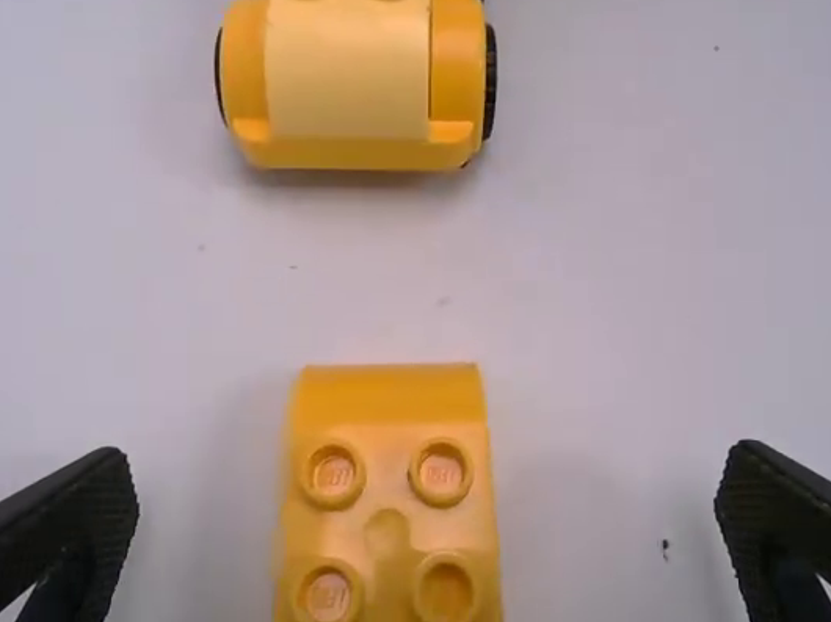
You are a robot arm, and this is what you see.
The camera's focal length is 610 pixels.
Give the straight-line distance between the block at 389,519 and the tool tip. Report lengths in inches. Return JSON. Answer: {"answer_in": 0.4}
